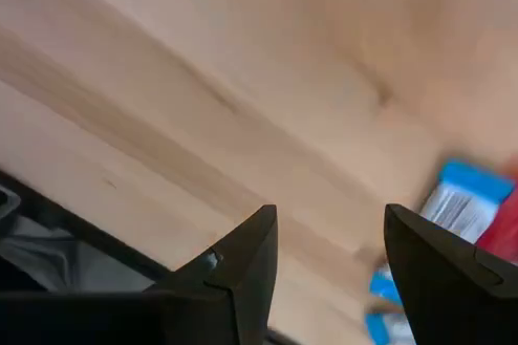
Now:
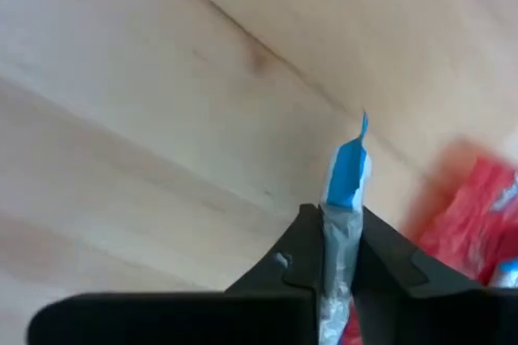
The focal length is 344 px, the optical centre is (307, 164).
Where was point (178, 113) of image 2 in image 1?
[332, 128]
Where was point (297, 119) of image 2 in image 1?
[403, 135]
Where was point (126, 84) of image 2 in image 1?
[306, 110]
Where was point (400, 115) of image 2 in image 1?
[476, 137]
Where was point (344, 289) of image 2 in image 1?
moved
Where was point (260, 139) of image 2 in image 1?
[378, 147]
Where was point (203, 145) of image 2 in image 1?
[343, 147]
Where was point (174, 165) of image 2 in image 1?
[324, 158]
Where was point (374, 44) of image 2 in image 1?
[459, 91]
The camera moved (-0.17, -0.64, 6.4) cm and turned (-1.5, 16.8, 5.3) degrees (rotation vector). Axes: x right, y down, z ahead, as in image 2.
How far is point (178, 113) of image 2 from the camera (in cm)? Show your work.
In image 1: (332, 128)
Lens distortion: small
Without the rotation = (332, 128) rotated by (1.5, -16.8, -5.3) degrees = (226, 120)
Parallax in x = 226 - 178 = 48 px
Pixels from centre = 226 - 307 = -81 px
Depth = (focal length · move right - pixels from centre · move ahead) / parallax = (344 · (-0.17) - (-81) · 6.4) / 48 = (-58.48 - (-518.4)) / 48 = 459.92 / 48 = 9.6 cm
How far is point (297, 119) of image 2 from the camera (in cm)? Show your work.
In image 1: (403, 135)
Lens distortion: small
Without the rotation = (403, 135) rotated by (1.5, -16.8, -5.3) degrees = (297, 123)
Parallax in y = 123 - 119 = 4 px, too small to triangulate
Depth ≈ 10.3 cm
